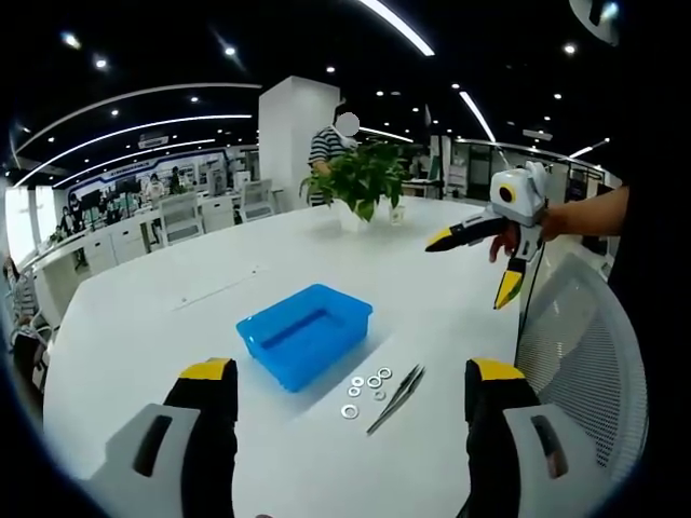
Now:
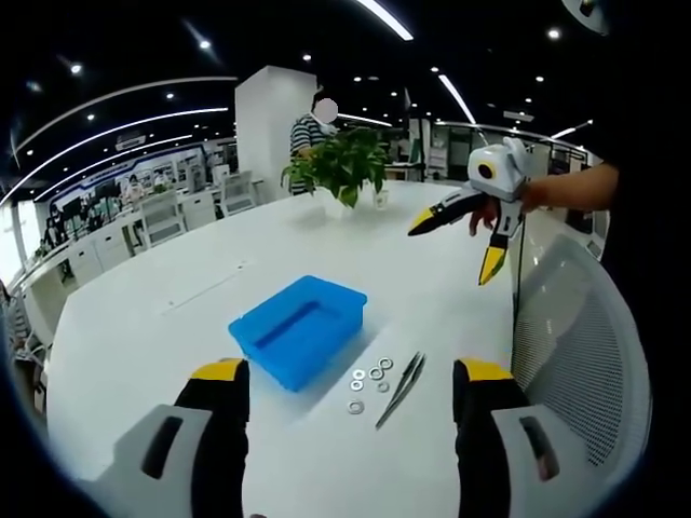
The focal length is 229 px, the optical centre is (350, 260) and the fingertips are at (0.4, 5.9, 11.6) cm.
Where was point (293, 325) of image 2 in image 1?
[299, 329]
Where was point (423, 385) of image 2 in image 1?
[421, 395]
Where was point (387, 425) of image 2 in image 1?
[379, 431]
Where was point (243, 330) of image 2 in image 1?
[251, 331]
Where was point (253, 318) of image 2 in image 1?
[262, 320]
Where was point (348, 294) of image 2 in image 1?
[354, 303]
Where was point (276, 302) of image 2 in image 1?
[285, 307]
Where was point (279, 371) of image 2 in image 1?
[280, 372]
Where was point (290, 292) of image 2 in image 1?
[300, 298]
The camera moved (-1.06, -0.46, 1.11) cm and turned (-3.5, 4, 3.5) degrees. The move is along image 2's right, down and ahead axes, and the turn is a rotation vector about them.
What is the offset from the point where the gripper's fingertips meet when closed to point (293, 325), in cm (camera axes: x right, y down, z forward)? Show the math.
Match in image 1: (299, 329)
Lens distortion: small
Without the rotation = (299, 329) rotated by (3.5, -4, -3.5) degrees = (287, 319)
Parallax in x = 287 − 293 = -6 px, too small to triangulate
Estimated depth ≈ 33.9 cm
Right of the camera ≈ -9.0 cm
Down from the camera ≈ 10.2 cm
From the fingertips = (right, down, depth) − fingertips = (-9.0, 10.2, 33.9) − (0.4, 5.9, 11.6) = (-9.4, 4.3, 22.3) cm
Would the fingertips close on that exact spot? no
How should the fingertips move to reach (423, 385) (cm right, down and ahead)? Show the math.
Match in image 1: (421, 395)
Lens distortion: too large to triangulate
Estimated depth ≈ 23.5 cm
Right of the camera ≈ 8.8 cm
Down from the camera ≈ 15.1 cm
From the fingertips = (right, down, depth) − fingertips = (8.8, 15.1, 23.5) − (0.4, 5.9, 11.6) = (8.4, 9.2, 11.9) cm
Would the fingertips close on that exact spot? no
